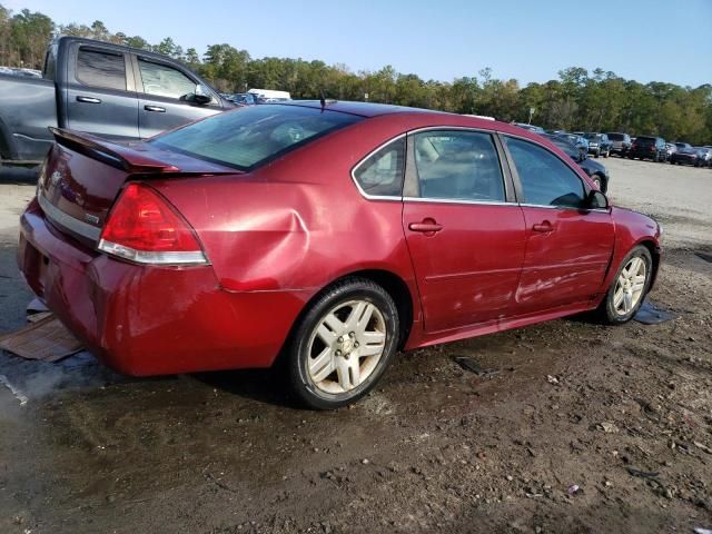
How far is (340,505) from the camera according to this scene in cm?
241

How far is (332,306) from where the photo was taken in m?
2.94

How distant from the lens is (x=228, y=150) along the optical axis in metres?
3.12

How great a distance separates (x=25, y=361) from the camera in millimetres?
3336

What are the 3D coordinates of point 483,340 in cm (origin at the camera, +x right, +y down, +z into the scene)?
(93, 54, 433)

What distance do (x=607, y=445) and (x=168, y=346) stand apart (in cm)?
222

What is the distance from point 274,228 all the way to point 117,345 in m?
0.82

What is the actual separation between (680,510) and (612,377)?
139 cm

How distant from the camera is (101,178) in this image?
2627 mm

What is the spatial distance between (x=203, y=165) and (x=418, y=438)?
170cm

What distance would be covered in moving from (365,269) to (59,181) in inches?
62.6

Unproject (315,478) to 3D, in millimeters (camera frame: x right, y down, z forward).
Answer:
(-175, 914, 2568)

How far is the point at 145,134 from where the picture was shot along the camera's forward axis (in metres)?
8.10

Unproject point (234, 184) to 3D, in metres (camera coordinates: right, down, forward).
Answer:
(-0.54, -0.37, 2.64)

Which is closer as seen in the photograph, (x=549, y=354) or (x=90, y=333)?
(x=90, y=333)

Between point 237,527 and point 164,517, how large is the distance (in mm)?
285

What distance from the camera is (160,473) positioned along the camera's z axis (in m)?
2.52

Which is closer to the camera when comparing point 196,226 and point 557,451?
point 196,226

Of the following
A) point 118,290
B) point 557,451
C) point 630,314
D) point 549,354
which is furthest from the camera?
point 630,314

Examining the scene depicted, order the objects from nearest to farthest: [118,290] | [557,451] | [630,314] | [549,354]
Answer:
[118,290], [557,451], [549,354], [630,314]

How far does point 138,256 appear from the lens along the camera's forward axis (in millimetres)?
2422

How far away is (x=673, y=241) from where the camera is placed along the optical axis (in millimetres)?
9117

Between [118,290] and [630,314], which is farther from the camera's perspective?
[630,314]
